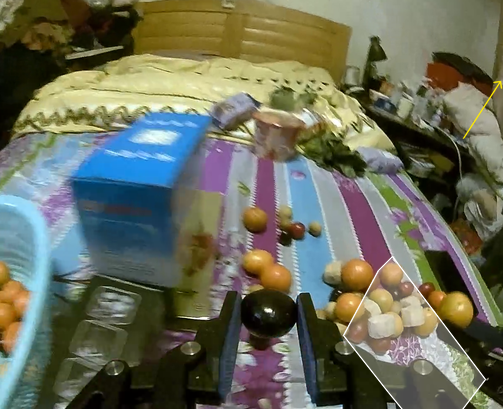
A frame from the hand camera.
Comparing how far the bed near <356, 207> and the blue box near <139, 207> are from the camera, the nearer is the blue box.
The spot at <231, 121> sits 70.0 centimeters from the camera.
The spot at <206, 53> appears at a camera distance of 148.6 centimeters.
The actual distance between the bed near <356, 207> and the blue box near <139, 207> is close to 47.1 centimeters.
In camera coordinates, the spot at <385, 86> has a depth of 137.2 centimeters.
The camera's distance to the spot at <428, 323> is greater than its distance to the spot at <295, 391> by 5.0 centimeters.
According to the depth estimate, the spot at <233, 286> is 31.3 centimeters from the camera.
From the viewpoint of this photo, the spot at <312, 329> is 8.4 centimeters away.
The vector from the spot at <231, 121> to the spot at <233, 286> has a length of 51.4 centimeters.
